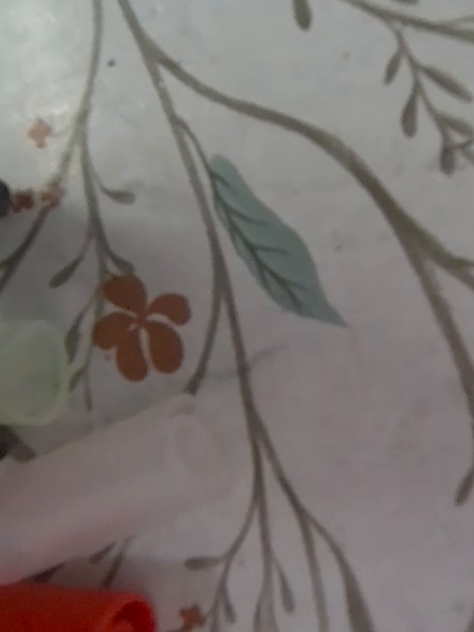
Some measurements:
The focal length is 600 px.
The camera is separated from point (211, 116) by 8.9cm.
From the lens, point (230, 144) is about 8.7cm away.
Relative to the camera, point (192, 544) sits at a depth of 8.9cm.
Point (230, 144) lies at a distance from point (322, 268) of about 2.2cm.
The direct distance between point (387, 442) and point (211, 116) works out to 5.2cm.
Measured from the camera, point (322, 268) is 8.2cm away.
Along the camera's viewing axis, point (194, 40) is 9.0cm out.
